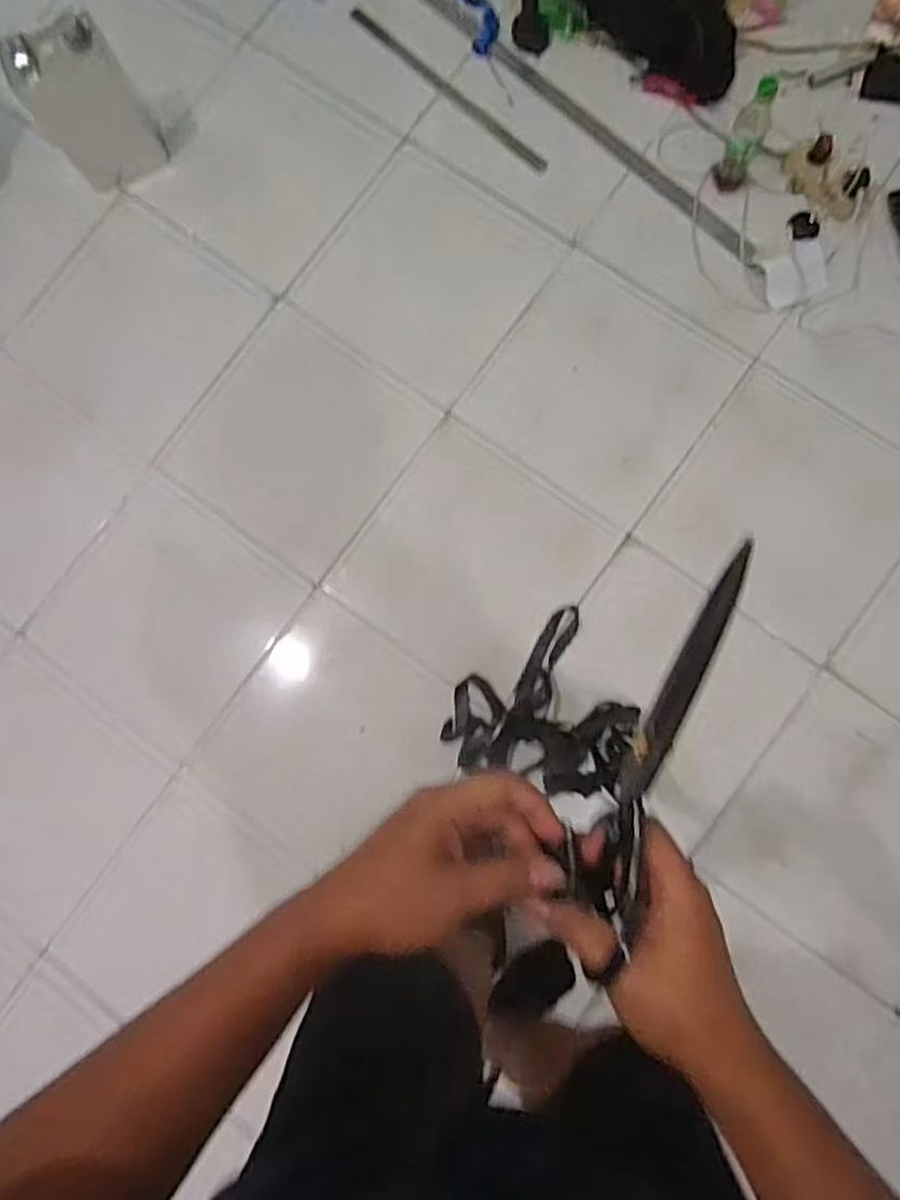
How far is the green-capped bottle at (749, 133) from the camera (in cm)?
117.7
